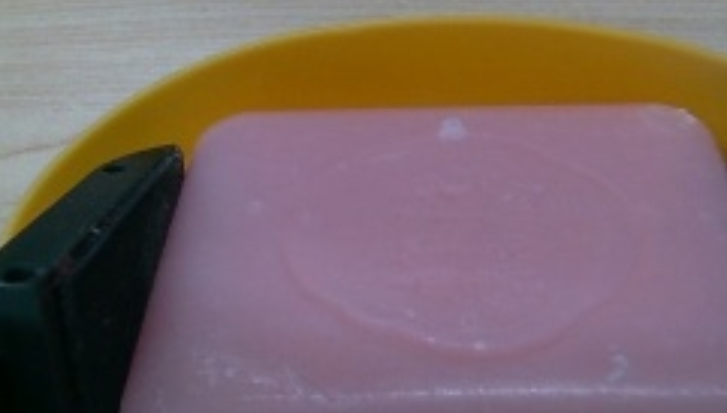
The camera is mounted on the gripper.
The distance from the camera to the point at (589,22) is 6 inches.
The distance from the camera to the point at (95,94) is 6 inches.
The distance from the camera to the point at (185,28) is 7 inches.
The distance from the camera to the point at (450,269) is 3 inches.
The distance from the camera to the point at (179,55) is 6 inches.
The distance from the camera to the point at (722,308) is 3 inches.
